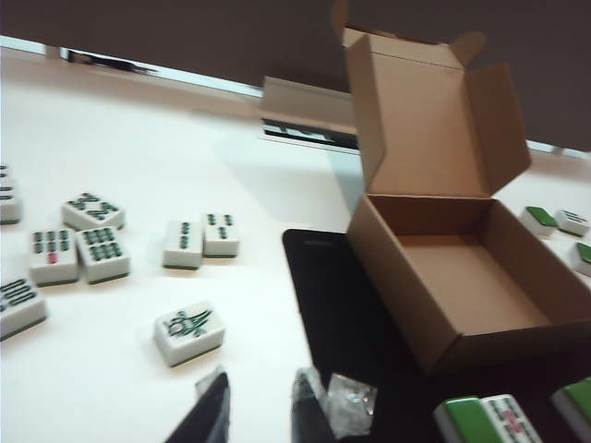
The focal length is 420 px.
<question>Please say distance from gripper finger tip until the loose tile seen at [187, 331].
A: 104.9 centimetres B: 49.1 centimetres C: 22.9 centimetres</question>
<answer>C</answer>
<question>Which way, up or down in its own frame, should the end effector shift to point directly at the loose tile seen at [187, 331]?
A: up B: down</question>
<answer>B</answer>
